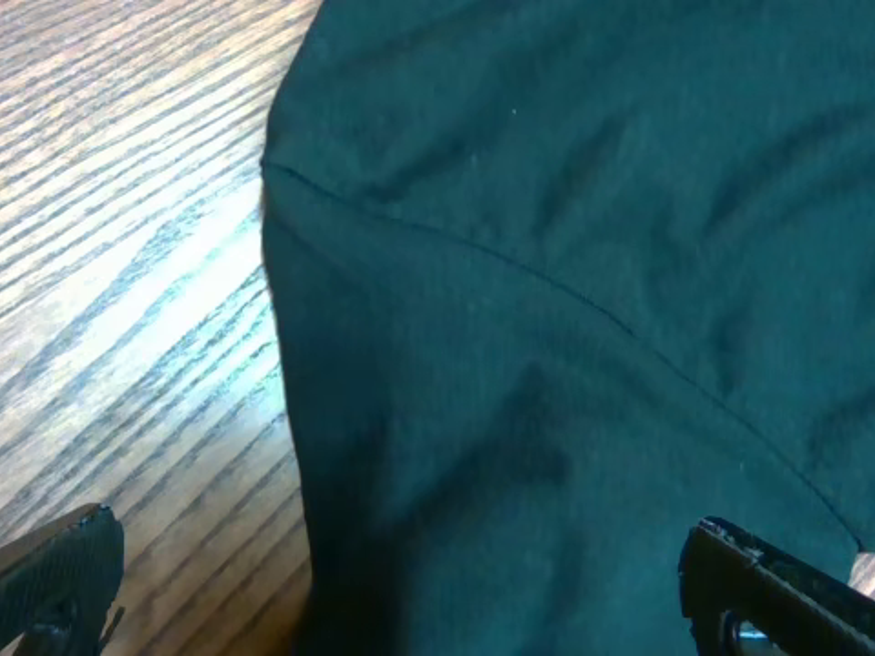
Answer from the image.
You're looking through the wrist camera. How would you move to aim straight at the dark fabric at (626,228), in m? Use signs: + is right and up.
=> [0.068, 0.020]
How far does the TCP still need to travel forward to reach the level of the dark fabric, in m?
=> 0.108
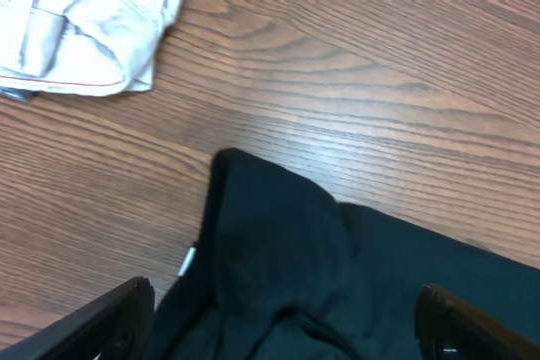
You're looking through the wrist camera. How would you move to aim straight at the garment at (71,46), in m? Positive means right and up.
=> [-0.140, 0.059]
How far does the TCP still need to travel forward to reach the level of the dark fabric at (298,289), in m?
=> 0.137
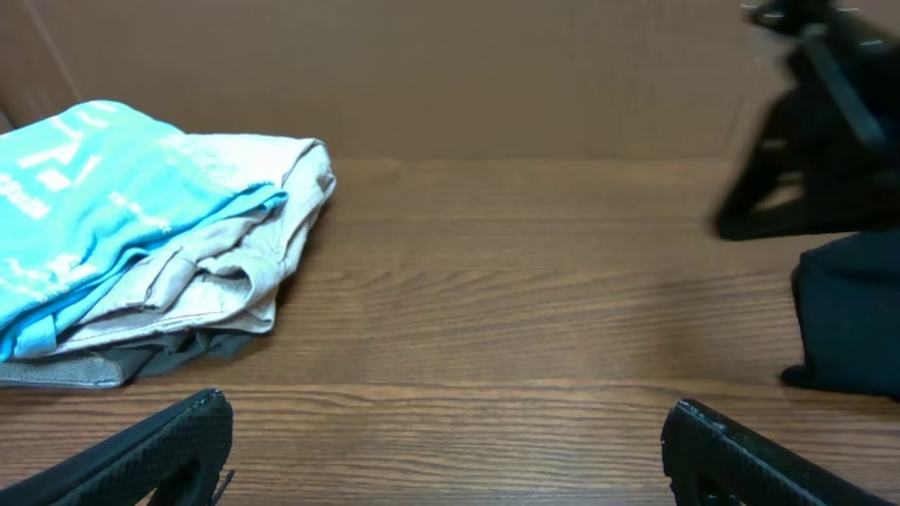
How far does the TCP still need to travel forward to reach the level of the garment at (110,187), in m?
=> 0.242
